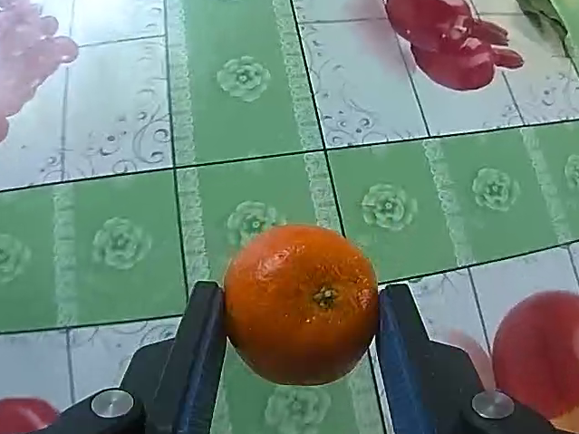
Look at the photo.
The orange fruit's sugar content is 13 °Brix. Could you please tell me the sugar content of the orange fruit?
13 °Brix
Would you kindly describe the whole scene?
An orange citrus fruit sits between the two dark fingers of a gripper at the bottom of the view. Beneath it is a patterned covering with green bands decorated with pale flowers, along with white tile-like squares. Red and pink fruit designs are printed toward the corners.
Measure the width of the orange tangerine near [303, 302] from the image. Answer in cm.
3.2
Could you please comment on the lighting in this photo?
The scene is brightly lit, with some glare toward the upper left.
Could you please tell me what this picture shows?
A gripper with two dark fingers is positioned around an orange citrus fruit, over a surface patterned with green bands, white tiles and printed fruit.
